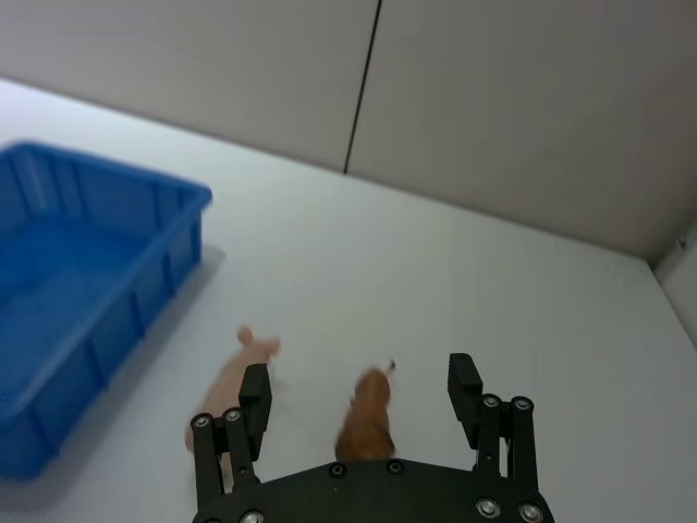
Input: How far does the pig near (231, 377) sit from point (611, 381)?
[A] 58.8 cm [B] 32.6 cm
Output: [B] 32.6 cm
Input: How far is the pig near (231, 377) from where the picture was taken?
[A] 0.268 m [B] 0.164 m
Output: [A] 0.268 m
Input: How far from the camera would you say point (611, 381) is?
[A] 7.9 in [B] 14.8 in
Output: [B] 14.8 in
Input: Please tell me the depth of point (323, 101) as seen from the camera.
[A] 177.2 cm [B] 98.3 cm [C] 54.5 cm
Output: [C] 54.5 cm
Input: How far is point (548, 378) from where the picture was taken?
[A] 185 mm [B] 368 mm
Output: [B] 368 mm
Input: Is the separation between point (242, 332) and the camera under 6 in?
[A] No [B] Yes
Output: [A] No
